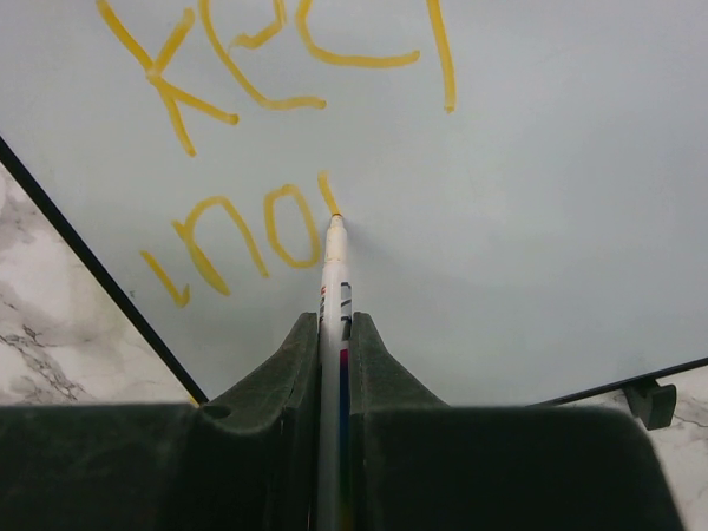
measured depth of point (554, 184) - 18.1cm
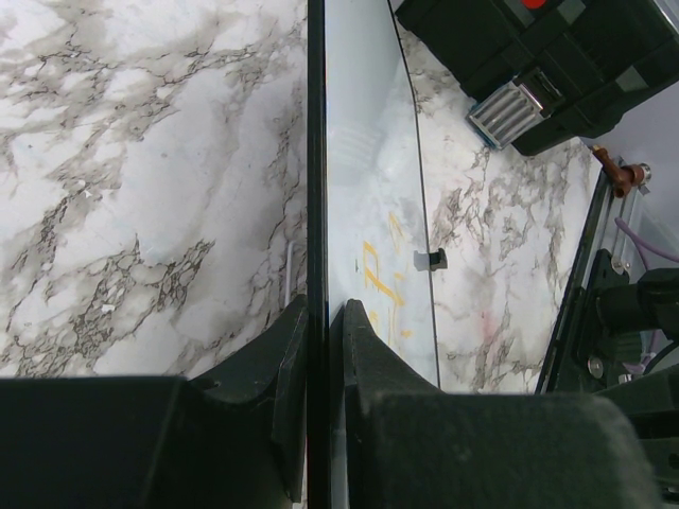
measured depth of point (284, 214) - 37.5cm
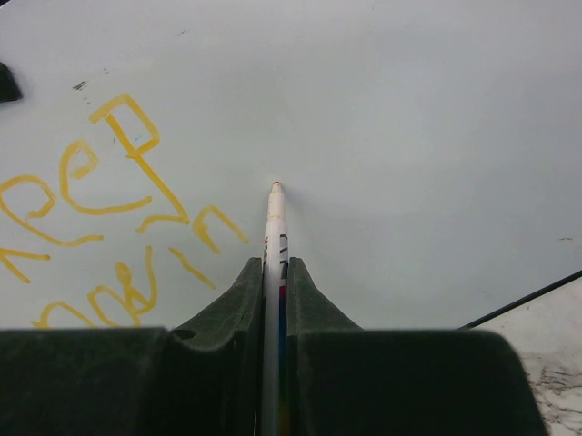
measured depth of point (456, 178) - 19.2cm
